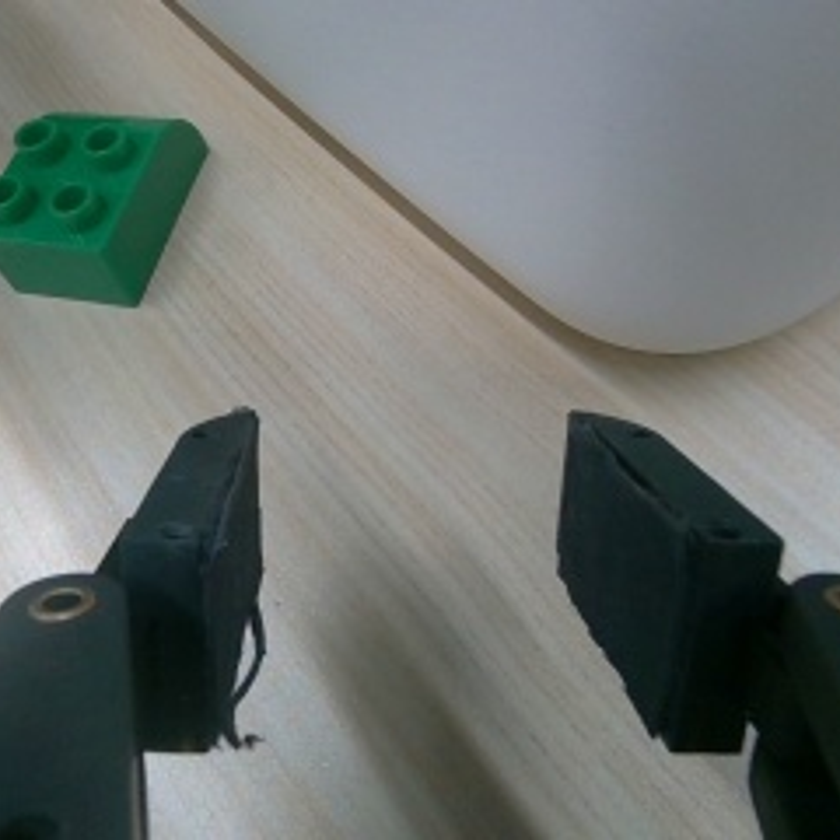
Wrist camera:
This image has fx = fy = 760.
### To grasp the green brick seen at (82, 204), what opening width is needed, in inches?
To fit around the green brick seen at (82, 204), the fingers should spread 1.4 inches.

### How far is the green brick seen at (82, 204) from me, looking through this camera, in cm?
Along the camera's viewing axis, the green brick seen at (82, 204) is 15.5 centimeters out.

